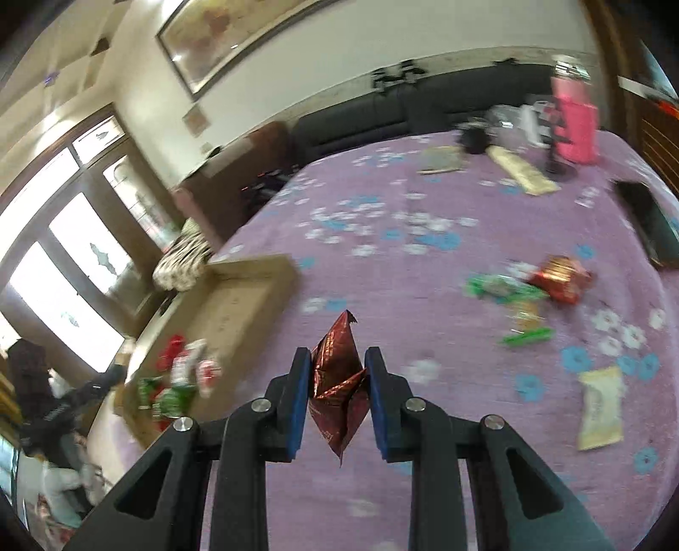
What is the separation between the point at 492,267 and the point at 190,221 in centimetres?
285.3

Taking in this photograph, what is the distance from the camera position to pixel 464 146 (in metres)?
0.410

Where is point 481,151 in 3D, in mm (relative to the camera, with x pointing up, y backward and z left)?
(253, -387, -268)

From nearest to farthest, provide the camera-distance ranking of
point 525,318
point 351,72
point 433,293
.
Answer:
point 525,318
point 433,293
point 351,72

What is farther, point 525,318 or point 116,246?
point 116,246

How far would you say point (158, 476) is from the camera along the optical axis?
4.4cm

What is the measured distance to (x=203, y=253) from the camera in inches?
69.29

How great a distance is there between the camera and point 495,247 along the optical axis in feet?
0.782

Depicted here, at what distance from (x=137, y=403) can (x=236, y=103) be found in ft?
7.494

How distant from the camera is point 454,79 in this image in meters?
0.951

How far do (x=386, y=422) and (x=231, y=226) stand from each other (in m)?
1.544

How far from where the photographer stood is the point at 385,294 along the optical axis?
0.264 metres

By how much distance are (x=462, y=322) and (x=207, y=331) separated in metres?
0.335

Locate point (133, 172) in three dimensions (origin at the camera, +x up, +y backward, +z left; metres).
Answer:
(1.441, -2.285, 2.579)

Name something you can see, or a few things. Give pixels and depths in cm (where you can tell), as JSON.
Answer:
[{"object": "green wrapper", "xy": [501, 288], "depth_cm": 19.3}, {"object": "pale packet", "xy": [601, 407]}, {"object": "open cloth", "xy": [403, 296], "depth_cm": 25.1}, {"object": "red-gold wrapper", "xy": [560, 277], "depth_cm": 15.1}, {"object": "crumpled dark red foil packet", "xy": [340, 382], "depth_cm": 10.9}]

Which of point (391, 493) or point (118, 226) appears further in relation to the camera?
point (118, 226)

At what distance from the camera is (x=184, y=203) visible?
4.079 ft

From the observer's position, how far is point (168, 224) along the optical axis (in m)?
2.823
